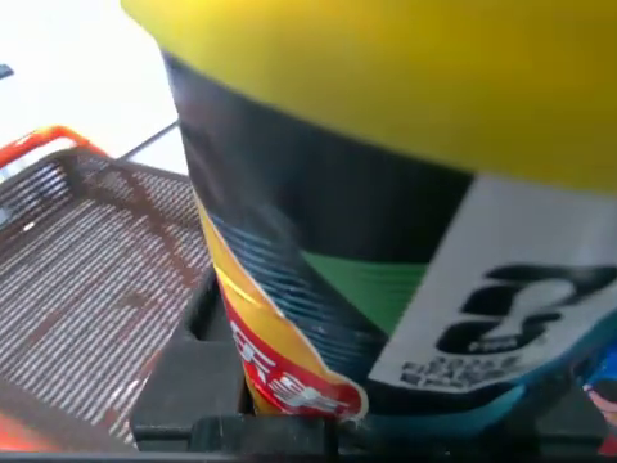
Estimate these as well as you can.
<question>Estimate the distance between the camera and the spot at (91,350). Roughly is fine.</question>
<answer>48 cm</answer>
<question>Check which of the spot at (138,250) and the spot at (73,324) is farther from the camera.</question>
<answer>The spot at (138,250)</answer>
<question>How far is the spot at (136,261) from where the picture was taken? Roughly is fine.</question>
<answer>57 cm</answer>
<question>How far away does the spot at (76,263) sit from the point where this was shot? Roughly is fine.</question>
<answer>57 cm</answer>
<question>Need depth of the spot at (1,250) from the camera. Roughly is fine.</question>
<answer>57 cm</answer>
